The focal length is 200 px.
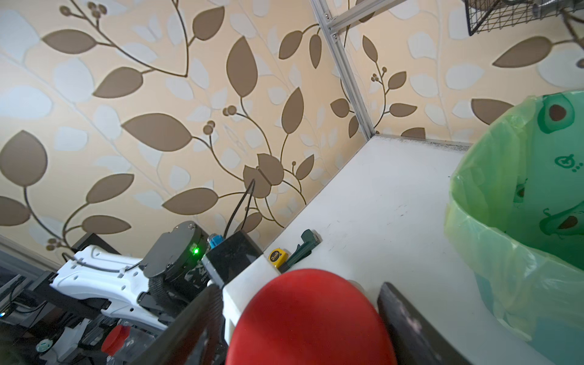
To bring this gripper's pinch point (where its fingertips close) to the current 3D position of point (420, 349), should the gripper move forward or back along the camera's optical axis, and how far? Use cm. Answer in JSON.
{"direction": "back", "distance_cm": 3.6}

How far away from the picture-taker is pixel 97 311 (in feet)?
1.188

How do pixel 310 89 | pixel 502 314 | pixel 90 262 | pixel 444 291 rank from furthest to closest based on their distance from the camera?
pixel 310 89
pixel 444 291
pixel 90 262
pixel 502 314

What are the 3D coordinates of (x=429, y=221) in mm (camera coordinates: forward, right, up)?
(490, 318, -97)

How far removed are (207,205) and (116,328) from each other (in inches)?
19.18

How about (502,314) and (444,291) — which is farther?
(444,291)

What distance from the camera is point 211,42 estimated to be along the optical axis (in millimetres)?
571

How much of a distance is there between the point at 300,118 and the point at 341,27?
296mm

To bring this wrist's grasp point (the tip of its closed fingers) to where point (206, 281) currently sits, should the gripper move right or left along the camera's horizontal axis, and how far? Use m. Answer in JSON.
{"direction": "left", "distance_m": 0.100}

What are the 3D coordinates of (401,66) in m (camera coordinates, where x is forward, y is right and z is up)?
(0.616, 0.314, 0.315)

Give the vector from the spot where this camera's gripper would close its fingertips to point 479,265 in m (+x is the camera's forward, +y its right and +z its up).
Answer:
(0.102, 0.176, -0.027)

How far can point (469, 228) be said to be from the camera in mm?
203

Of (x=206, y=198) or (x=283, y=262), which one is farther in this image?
(x=206, y=198)

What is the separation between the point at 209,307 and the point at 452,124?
75.3cm

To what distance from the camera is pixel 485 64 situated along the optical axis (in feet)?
1.526

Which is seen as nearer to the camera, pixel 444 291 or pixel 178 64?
pixel 444 291

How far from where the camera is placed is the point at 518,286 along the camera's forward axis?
17.4 centimetres

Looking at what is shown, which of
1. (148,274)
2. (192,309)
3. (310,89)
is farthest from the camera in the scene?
(310,89)

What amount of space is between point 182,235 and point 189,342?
170 millimetres

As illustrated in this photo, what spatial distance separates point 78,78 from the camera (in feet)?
1.552

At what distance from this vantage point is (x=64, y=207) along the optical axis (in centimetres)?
51.7

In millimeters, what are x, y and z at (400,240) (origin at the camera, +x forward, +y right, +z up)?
(497, 252, -140)

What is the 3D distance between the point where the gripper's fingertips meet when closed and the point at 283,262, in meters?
0.566

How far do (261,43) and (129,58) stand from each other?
0.349 metres

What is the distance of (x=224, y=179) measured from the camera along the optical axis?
0.678 meters

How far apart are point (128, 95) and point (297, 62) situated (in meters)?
0.496

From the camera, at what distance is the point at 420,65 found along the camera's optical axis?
573 millimetres
